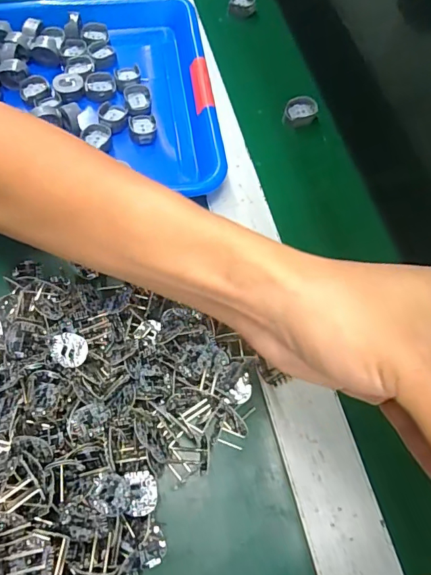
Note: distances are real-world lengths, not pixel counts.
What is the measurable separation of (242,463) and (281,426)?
0.04m

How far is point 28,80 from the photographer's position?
397 millimetres

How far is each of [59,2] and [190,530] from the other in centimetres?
48.3

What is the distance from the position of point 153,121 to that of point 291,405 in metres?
0.27

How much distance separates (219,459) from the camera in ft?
0.97

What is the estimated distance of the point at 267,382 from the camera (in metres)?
0.32

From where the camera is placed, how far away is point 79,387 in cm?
28.1

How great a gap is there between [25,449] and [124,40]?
1.358 ft

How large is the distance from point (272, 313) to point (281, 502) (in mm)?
148

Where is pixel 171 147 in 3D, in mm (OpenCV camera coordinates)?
(-47, -126, 398)

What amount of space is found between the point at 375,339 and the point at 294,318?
3.2cm

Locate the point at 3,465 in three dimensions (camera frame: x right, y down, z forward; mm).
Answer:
(-131, 108, 246)

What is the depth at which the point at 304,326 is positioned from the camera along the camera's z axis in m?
0.20

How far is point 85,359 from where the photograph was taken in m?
0.29

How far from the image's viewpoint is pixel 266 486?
293 millimetres

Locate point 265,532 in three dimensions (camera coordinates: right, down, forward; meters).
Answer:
(0.024, 0.150, 0.280)

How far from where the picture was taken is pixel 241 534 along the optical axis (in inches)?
10.89

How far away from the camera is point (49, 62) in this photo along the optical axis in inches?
16.65
